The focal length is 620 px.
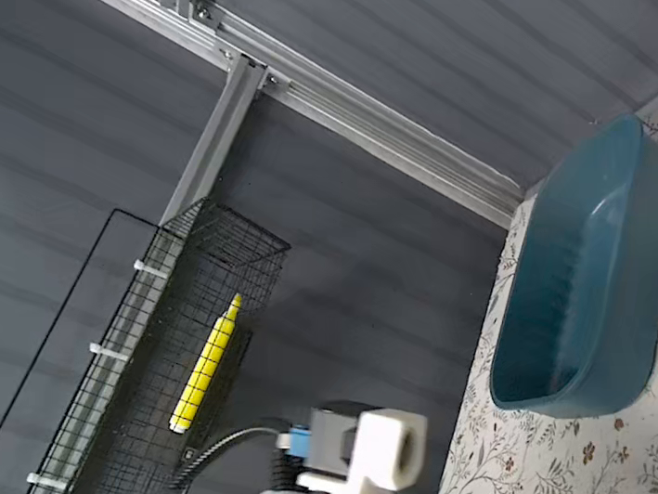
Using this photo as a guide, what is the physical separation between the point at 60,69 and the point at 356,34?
31.2 cm

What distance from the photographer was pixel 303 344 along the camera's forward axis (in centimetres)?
78.0

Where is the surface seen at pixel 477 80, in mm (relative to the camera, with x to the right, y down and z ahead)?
(177, -181, 734)

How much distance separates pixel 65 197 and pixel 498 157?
49.8 cm

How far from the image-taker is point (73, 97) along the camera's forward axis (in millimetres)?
800

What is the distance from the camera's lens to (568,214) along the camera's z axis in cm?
59.6

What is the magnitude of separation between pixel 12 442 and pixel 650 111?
70.3cm

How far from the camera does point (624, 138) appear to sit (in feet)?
1.68

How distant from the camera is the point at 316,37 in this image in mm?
801

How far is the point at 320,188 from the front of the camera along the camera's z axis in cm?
84.0

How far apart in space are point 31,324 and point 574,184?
1.813 feet

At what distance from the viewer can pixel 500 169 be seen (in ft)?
2.86

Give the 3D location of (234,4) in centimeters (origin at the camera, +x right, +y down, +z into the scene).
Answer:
(-9.0, -25.5, 81.6)

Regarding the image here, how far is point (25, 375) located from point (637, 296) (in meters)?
0.59

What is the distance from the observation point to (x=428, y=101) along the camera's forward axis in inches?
31.98

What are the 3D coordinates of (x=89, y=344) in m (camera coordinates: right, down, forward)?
(-0.226, 0.098, 0.731)

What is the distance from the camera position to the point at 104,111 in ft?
2.63

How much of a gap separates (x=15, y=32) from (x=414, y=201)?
1.480 feet
